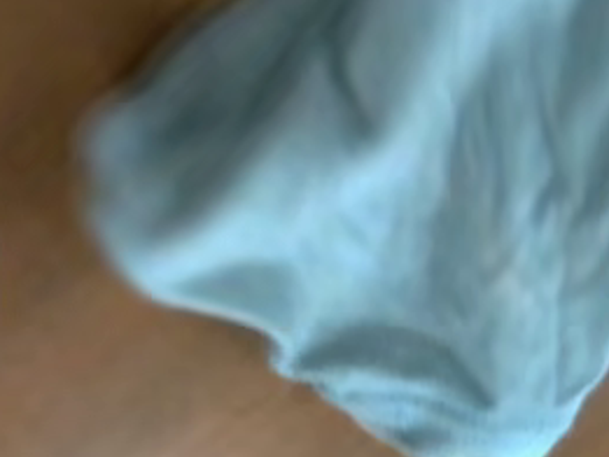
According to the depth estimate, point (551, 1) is 20.7 centimeters from the camera.
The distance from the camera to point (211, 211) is 21.9 centimeters.
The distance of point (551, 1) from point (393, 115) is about 5.4 centimeters.
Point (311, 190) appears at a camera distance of 21.6 centimeters.
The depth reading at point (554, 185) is 21.9 centimeters.
